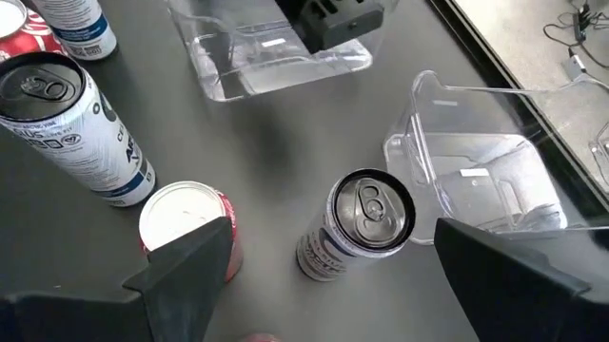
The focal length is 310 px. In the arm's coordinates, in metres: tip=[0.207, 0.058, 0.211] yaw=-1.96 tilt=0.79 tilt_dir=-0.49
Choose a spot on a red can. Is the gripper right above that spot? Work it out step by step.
Red can: at (26, 33)
Spot straight below the gripper: (292, 280)
Error right in the image ≈ -0.231 m
Error up in the image ≈ 0.176 m
Image right, in the arm's axes = (cos(yaw), sin(yaw)) = (cos(-1.96), sin(-1.96)) = (-0.379, -0.925)
Image up, in the arm's axes = (-sin(yaw), cos(yaw)) = (0.925, -0.379)
Move = error right × image right + error up × image up = -0.231 × (-0.379, -0.925) + 0.176 × (0.925, -0.379) = (0.250, 0.147) m
Target = tip + move = (0.207, 0.058) + (0.250, 0.147) = (0.457, 0.205) m
Length of the move = √(0.250² + 0.147²) = 0.290 m
Lined up (within 0.02 m)? 0.290 ≥ 0.02, so no
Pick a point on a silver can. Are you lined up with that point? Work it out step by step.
Silver can: at (363, 227)
Spot straight below the gripper: (292, 280)
Error right in the image ≈ 0.032 m
Error up in the image ≈ 0.017 m
Image right, in the arm's axes = (cos(yaw), sin(yaw)) = (cos(-1.96), sin(-1.96)) = (-0.379, -0.925)
Image up, in the arm's axes = (-sin(yaw), cos(yaw)) = (0.925, -0.379)
Move = error right × image right + error up × image up = 0.032 × (-0.379, -0.925) + 0.017 × (0.925, -0.379) = (0.004, -0.036) m
Target = tip + move = (0.207, 0.058) + (0.004, -0.036) = (0.211, 0.022) m
Length of the move = √(0.004² + (-0.036)²) = 0.036 m
Lined up (within 0.02 m)? 0.036 ≥ 0.02, so no
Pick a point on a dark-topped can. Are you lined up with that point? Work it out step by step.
Dark-topped can: at (58, 112)
Spot straight below the gripper: (292, 280)
Error right in the image ≈ -0.153 m
Error up in the image ≈ 0.079 m
Image right, in the arm's axes = (cos(yaw), sin(yaw)) = (cos(-1.96), sin(-1.96)) = (-0.379, -0.925)
Image up, in the arm's axes = (-sin(yaw), cos(yaw)) = (0.925, -0.379)
Move = error right × image right + error up × image up = -0.153 × (-0.379, -0.925) + 0.079 × (0.925, -0.379) = (0.131, 0.112) m
Target = tip + move = (0.207, 0.058) + (0.131, 0.112) = (0.338, 0.170) m
Length of the move = √(0.131² + 0.112²) = 0.172 m
Lined up (within 0.02 m)? 0.172 ≥ 0.02, so no
